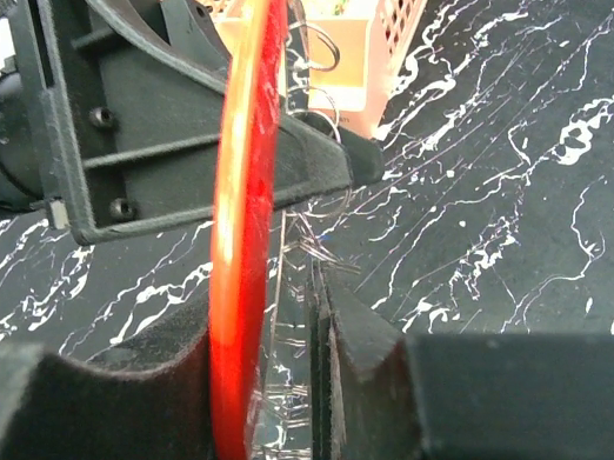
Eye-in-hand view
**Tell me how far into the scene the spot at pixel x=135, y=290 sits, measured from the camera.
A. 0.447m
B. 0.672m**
A

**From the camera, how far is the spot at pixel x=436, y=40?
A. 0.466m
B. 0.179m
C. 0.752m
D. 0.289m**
A

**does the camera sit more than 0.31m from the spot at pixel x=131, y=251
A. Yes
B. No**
A

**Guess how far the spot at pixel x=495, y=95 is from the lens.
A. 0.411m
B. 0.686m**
A

